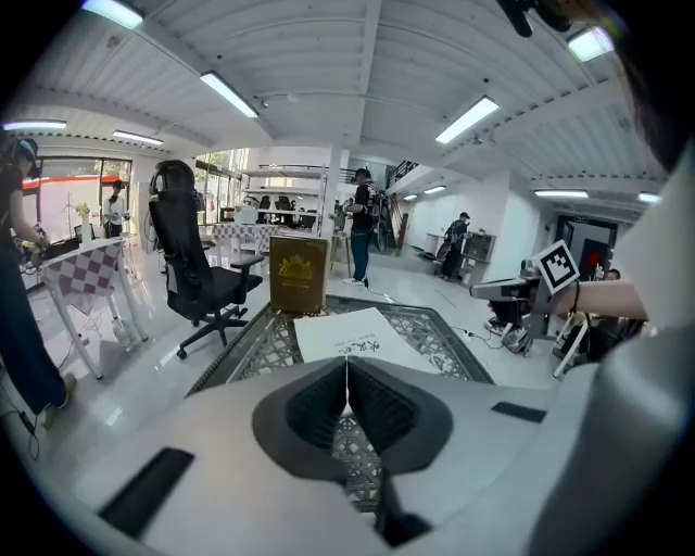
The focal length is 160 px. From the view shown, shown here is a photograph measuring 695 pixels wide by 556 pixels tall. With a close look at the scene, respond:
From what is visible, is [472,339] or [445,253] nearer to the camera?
[472,339]

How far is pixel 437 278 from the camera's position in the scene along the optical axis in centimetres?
379.1

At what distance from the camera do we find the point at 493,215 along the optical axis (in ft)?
9.555

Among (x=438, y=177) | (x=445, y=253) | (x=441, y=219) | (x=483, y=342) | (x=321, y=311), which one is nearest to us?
(x=321, y=311)

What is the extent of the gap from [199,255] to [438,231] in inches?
238.29

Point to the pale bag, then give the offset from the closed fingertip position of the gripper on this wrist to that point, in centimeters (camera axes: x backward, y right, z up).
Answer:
(358,336), offset (-29.0, 2.4, -9.7)

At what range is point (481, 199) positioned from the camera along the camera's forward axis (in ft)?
10.716

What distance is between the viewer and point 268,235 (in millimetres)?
2228

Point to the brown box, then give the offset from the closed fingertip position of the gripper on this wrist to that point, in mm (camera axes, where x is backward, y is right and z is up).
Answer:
[299,275], offset (-336, -139, 58)

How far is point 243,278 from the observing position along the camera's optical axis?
0.900 meters

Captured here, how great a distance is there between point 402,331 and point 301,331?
301 mm

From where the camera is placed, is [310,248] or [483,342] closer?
[310,248]

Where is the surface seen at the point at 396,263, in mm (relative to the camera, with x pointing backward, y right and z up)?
(-4338, 1375, 369)

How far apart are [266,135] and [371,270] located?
3.855 metres

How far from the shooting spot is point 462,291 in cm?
306.4

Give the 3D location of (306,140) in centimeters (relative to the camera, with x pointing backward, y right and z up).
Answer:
(-304.5, -90.0, 311.0)

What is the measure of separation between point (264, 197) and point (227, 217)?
6.476 ft

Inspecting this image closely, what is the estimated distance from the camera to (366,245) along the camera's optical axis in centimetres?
251.1

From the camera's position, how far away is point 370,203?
213.6cm
